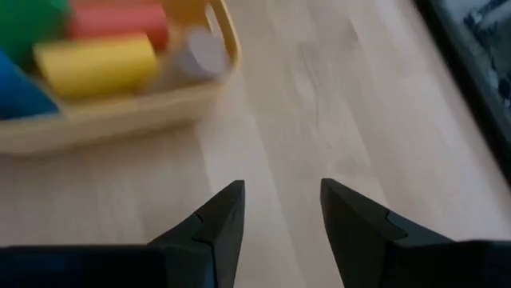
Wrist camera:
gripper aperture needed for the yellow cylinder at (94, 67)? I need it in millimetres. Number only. 33
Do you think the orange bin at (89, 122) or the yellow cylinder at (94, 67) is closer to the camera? orange bin
